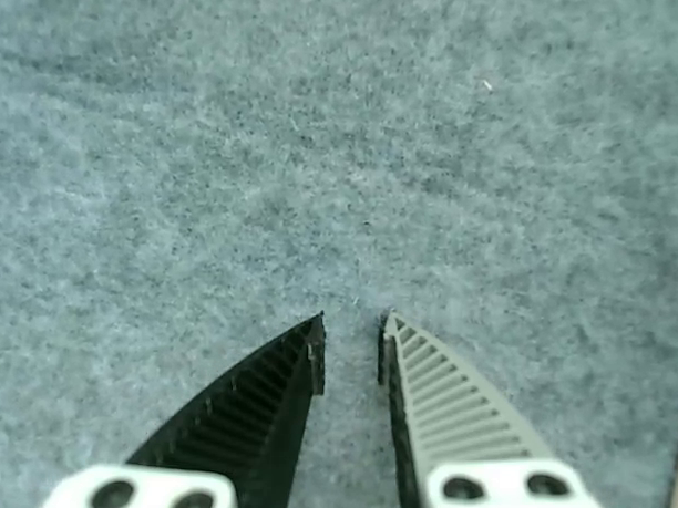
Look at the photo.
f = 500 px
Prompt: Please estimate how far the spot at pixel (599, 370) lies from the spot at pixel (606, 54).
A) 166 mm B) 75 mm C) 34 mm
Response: B) 75 mm

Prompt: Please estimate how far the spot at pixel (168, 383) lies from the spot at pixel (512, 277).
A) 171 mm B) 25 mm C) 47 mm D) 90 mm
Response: D) 90 mm

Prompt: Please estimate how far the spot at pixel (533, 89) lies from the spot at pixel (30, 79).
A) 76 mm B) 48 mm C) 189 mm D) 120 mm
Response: D) 120 mm

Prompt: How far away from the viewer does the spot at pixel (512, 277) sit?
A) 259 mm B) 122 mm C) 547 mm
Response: B) 122 mm

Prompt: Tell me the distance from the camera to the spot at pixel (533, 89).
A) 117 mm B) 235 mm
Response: A) 117 mm

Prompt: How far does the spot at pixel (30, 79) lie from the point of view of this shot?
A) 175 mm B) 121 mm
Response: B) 121 mm

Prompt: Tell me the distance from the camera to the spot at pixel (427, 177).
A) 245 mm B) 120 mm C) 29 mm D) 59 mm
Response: B) 120 mm

